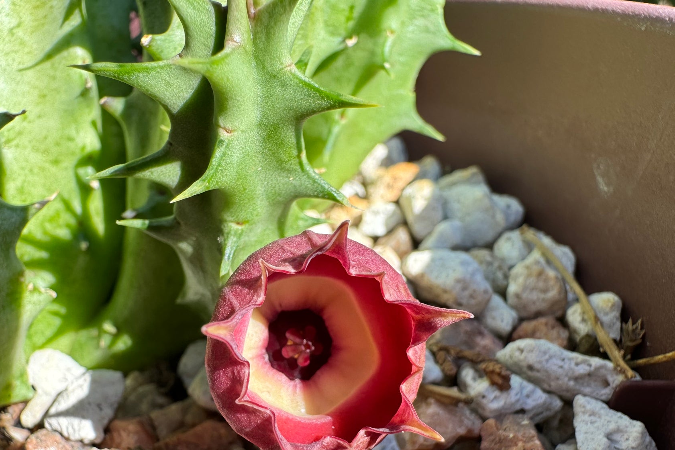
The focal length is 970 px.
### How long is the gray gravel stone at (560,369) from one end to the other in centimetres? Number only.
1.5

### What is the Euclidean distance between the dark red flower throat at (298,343) and the gray gravel stone at (560,369) in centimetres? Number only.
3.5

